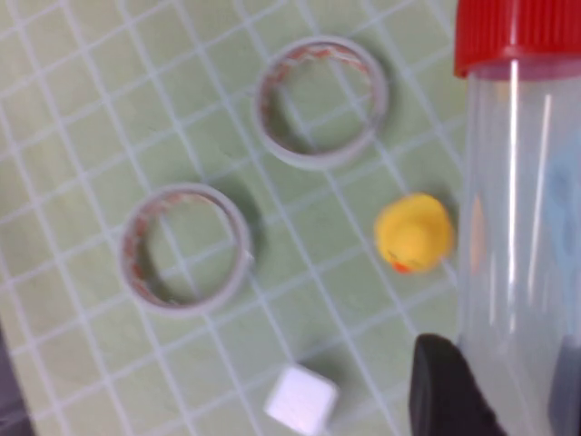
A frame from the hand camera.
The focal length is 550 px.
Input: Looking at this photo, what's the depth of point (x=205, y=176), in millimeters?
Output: 396 mm
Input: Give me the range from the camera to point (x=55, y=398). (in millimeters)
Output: 378 mm
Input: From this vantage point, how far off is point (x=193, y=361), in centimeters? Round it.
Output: 37 cm
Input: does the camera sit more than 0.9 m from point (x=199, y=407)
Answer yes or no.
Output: No
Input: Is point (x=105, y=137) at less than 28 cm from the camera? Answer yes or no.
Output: No
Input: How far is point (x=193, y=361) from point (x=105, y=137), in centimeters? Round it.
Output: 18 cm
